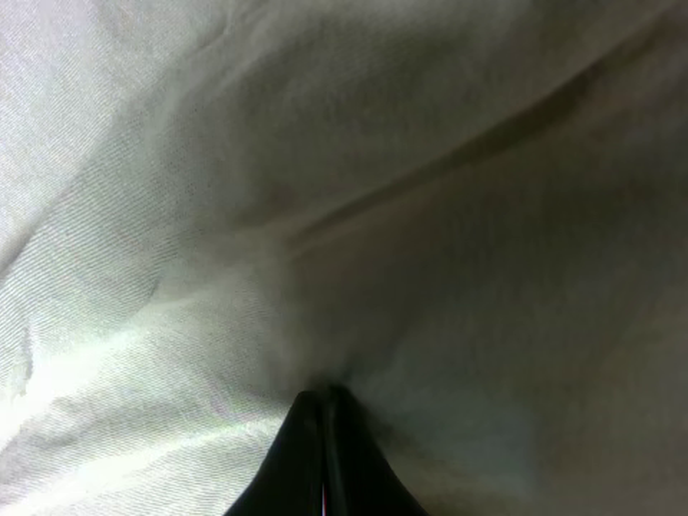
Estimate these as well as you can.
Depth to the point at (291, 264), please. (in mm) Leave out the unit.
91
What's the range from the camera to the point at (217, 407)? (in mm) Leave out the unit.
104
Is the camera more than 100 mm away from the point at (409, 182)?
No
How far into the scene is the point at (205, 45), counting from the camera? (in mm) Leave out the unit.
84
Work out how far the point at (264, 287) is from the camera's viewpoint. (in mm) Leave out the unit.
94
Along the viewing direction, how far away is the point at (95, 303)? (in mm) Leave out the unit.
111
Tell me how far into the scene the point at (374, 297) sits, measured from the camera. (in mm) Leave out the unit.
86
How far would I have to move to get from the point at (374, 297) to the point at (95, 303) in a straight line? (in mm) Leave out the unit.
71
